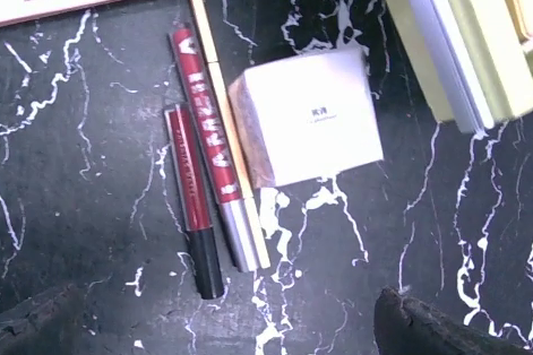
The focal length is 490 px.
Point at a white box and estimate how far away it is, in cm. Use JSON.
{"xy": [304, 117], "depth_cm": 22.5}
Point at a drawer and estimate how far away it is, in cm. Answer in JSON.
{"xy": [481, 71], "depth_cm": 15.2}
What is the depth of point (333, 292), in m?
0.291
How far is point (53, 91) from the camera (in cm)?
24.6
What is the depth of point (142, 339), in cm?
27.0
